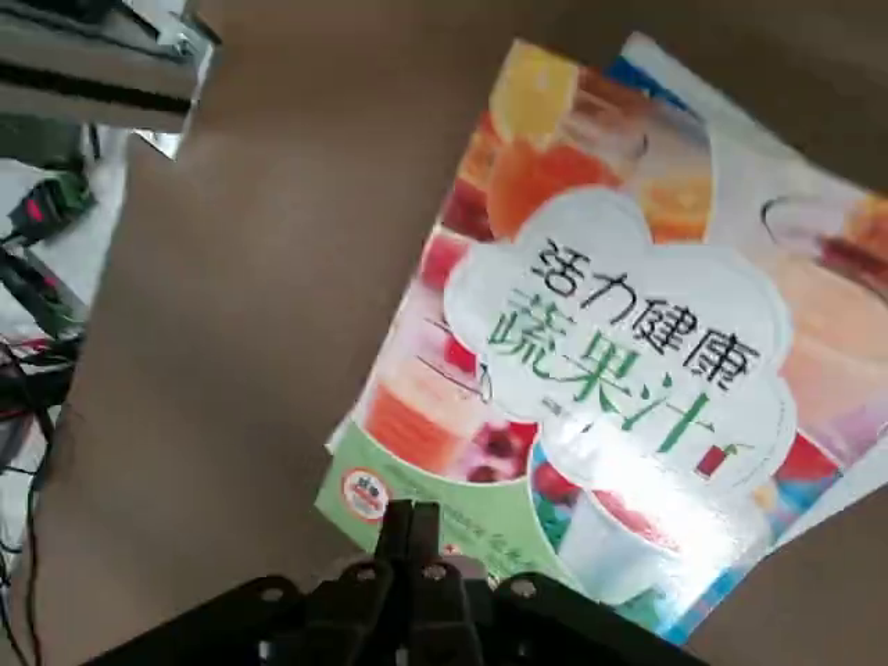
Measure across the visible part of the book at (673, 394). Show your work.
Real size ≈ 17.1 cm
Edges: (415, 276), (843, 472)
Apparent size = sqrt((843 - 415)^2 + (472 - 276)^2) = 471 px
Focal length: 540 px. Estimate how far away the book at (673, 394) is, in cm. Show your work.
Depth = focal length * real size / apparent size = 540 * 17.1 / 471 = 19.6 cm
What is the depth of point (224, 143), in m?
0.33
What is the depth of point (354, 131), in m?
0.29
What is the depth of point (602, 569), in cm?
22.4
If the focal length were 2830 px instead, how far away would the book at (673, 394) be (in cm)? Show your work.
Depth = focal length * real size / apparent size = 2830 * 17.1 / 471 = 102.7 cm
